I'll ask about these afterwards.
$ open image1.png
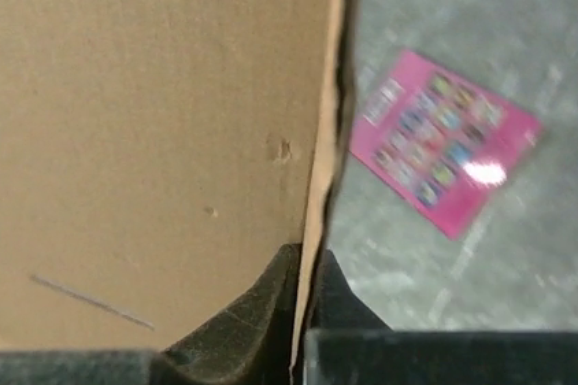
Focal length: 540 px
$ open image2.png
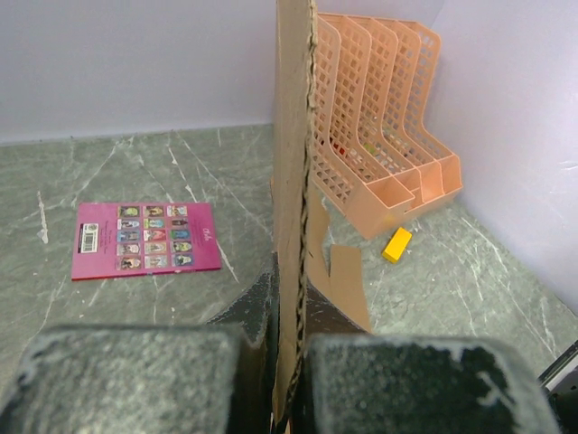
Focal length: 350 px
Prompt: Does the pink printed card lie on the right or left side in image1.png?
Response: right

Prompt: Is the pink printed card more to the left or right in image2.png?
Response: left

